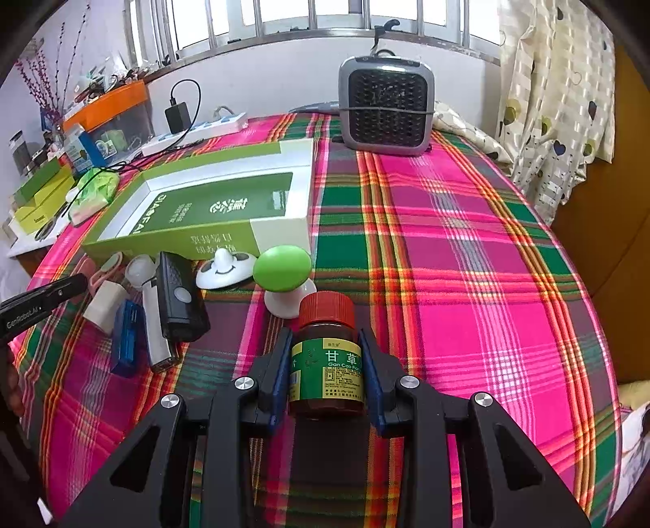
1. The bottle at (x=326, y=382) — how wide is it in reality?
around 2.8 centimeters
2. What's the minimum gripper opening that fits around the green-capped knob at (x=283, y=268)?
around 3.3 centimeters
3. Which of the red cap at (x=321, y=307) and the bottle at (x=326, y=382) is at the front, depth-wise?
the bottle
